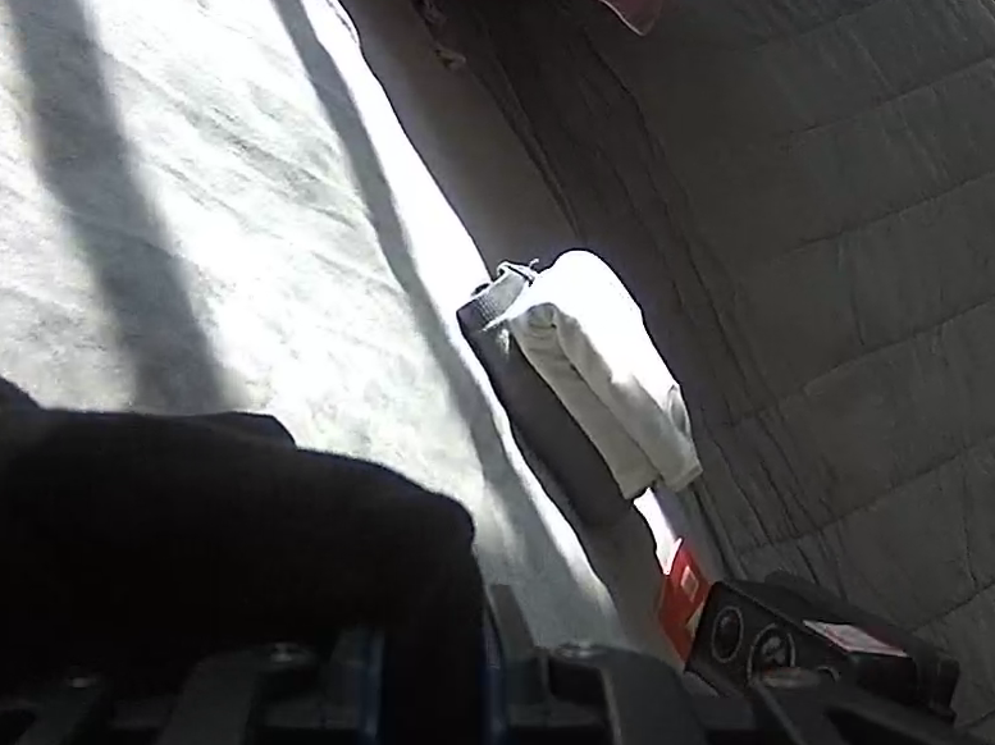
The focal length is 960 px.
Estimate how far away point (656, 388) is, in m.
0.73
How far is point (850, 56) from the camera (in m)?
1.07
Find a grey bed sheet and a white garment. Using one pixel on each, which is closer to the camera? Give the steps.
Grey bed sheet: at (909, 314), depth ≈ 96.4 cm
White garment: at (575, 319), depth ≈ 67.3 cm
Depths: 67.3 < 96.4
Closer: white garment
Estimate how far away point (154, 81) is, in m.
0.47
